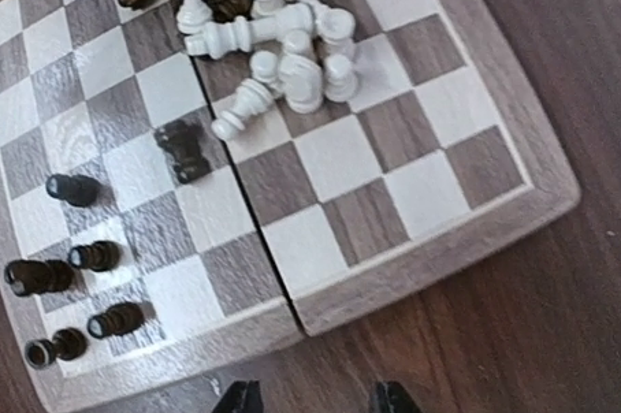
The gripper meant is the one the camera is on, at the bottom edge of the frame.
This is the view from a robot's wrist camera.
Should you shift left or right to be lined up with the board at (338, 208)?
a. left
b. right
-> b. right
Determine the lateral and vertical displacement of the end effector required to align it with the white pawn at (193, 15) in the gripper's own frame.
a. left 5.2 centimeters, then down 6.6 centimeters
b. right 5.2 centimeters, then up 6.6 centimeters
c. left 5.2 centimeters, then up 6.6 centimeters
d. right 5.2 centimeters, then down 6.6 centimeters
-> c. left 5.2 centimeters, then up 6.6 centimeters
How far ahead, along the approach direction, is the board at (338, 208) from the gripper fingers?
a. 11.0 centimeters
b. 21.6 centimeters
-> a. 11.0 centimeters
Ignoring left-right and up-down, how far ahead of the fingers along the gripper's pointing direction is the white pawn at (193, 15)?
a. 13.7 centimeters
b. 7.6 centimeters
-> a. 13.7 centimeters
